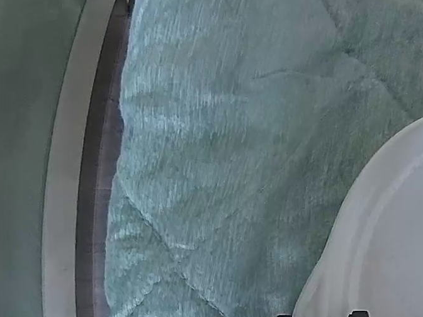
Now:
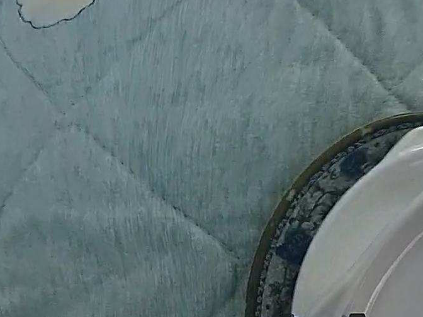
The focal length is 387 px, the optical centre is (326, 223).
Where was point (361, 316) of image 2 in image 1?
on the gripper
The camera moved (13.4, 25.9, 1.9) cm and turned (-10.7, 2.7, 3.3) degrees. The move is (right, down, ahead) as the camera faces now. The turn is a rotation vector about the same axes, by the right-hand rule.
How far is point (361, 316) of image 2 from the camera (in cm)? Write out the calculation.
In image 1: it moves with the camera, so can't triangulate
Depth by eye: about 10.9 cm
